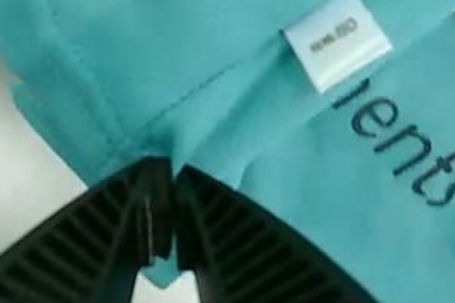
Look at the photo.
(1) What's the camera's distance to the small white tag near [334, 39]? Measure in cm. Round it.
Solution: 15 cm
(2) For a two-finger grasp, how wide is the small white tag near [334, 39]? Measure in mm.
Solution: 19 mm
